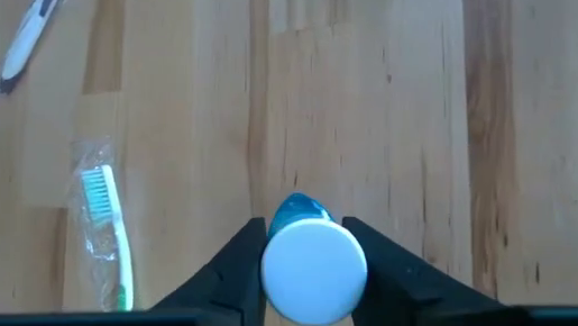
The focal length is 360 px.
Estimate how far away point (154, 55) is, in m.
0.202
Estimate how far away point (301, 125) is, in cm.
16.8
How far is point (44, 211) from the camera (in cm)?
22.2
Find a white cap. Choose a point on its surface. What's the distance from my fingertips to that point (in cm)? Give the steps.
Where the fingertips would meet: at (308, 230), depth ≈ 10.9 cm
White cap: at (313, 270), depth ≈ 7.8 cm
Forward = object depth − fingertip depth = 7.8 − 10.9 = -3.1 cm
Right of the fingertips ≈ -0.2 cm
Down from the fingertips ≈ 0.3 cm
Straight-line distance = √(forward² + right² + down²) = √((-3.1)² + (-0.2)² + 0.3²) = 3.1 cm
